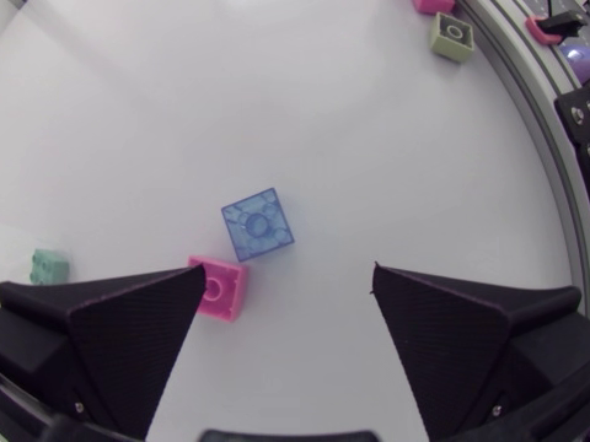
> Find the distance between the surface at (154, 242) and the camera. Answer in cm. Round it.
17 cm
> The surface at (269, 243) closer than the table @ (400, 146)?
yes
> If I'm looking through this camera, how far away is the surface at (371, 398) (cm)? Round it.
15 cm
